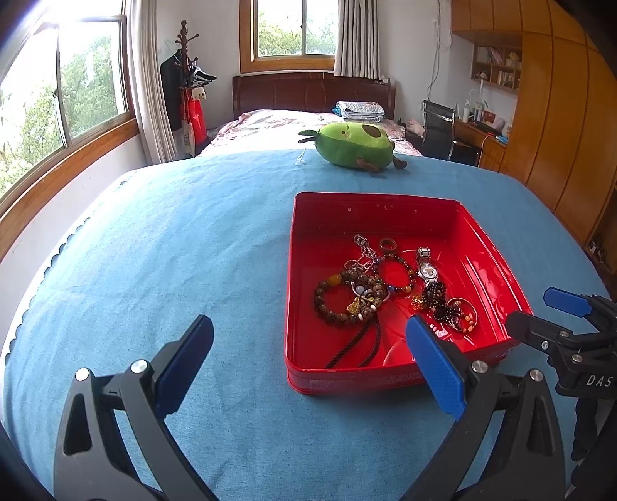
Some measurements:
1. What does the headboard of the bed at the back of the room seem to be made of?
Dark wood
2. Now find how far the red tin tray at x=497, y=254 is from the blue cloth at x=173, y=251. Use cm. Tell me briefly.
Somewhere around 44.2 cm.
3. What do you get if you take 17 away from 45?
28
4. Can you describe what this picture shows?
A red tray holding bracelets and other jewelry sits on a blue-covered surface between black gripper arms, with a green plush toy, a bed and windows behind it.
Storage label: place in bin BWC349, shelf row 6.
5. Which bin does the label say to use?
BWC349
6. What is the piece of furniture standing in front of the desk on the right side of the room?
A black chair
